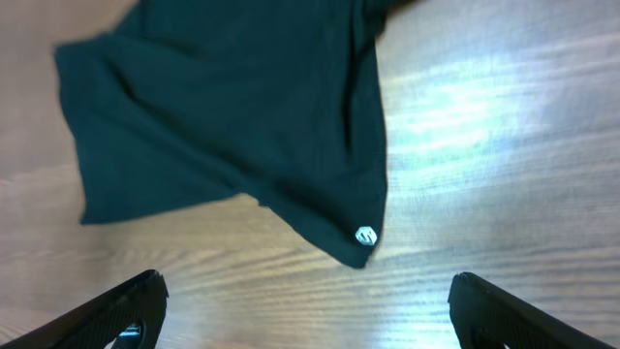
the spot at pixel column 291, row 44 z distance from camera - 13.9 in
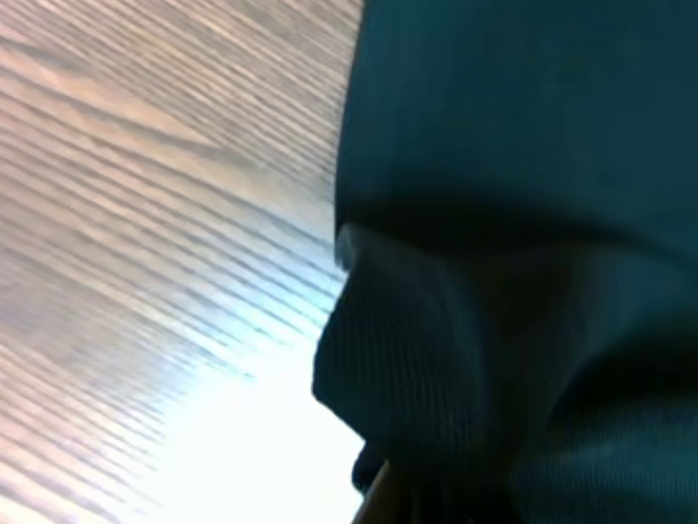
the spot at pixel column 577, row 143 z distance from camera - 8.7 in
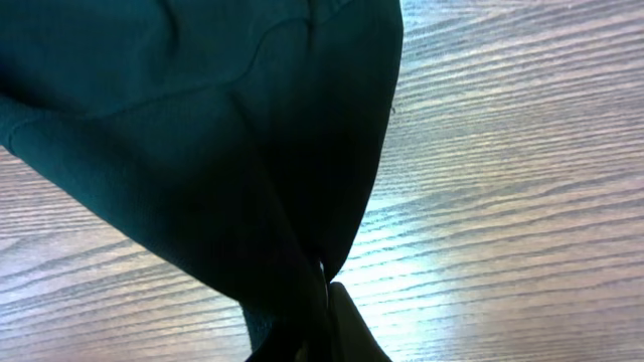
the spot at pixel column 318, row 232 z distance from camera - 7.5 in
